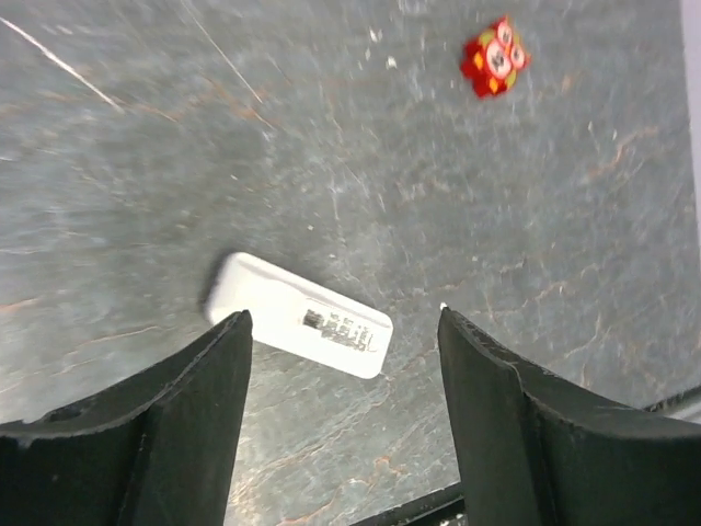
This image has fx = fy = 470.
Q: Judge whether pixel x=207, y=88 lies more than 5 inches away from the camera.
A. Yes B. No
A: A.
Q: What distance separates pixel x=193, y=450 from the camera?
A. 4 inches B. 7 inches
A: A.
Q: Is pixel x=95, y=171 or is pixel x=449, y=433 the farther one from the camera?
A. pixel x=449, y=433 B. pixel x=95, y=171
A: A.
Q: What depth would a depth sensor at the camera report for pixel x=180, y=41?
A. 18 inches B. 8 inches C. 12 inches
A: C.
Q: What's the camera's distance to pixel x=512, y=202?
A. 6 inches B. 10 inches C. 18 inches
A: C.
